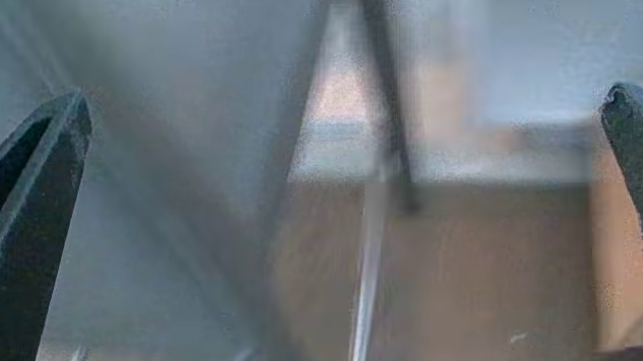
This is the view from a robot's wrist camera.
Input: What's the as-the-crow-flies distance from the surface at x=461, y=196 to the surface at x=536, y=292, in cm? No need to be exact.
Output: 16
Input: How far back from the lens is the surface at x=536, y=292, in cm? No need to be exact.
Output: 81
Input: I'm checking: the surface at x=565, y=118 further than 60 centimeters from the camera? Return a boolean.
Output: true
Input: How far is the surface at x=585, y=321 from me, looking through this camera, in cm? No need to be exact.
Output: 78
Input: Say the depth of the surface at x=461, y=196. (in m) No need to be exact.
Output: 0.90
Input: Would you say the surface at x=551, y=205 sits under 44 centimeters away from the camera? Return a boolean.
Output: false
